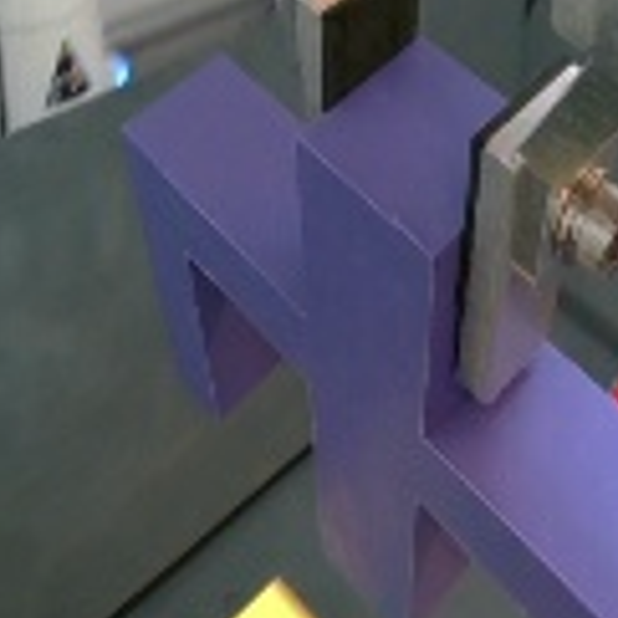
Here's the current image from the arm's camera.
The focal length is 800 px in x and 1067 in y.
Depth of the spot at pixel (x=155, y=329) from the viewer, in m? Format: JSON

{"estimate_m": 0.493}

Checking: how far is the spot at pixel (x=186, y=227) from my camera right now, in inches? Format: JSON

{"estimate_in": 7.4}

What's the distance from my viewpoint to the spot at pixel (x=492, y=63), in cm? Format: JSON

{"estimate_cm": 69.6}

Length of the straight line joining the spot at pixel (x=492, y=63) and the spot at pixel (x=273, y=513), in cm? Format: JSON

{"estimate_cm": 36.2}

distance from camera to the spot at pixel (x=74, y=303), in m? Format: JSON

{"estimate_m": 0.468}

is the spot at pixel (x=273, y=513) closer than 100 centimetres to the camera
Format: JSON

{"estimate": true}

